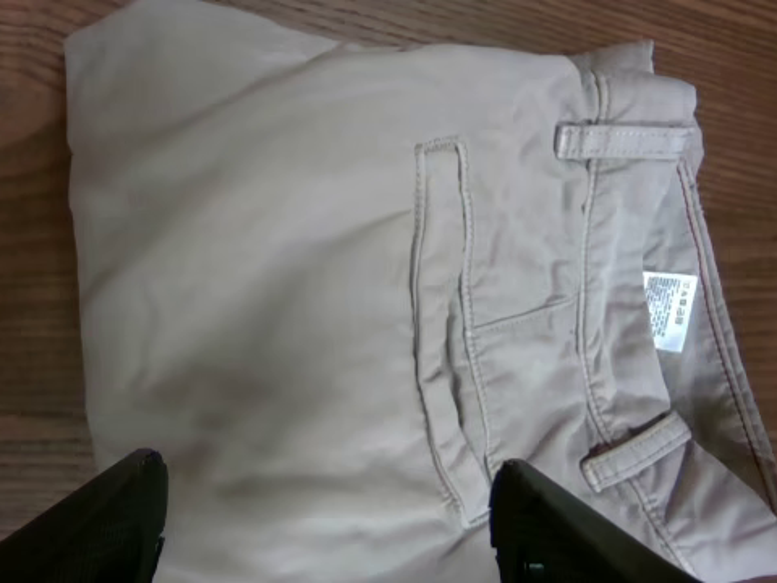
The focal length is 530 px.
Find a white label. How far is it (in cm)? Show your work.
Location: (667, 285)
Edges: (670, 274), (670, 350)
Size in pixels = 350 - 274 = 76 px
Actual size ≈ 3.6 cm
Depth = focal length × actual size / size in pixels = 530 × 3.6 / 76 = 25.1 cm
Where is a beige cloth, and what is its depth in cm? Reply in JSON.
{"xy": [381, 219], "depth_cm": 17.9}
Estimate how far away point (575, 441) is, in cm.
21.6
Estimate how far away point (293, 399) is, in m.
0.173
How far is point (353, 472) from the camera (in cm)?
17.7
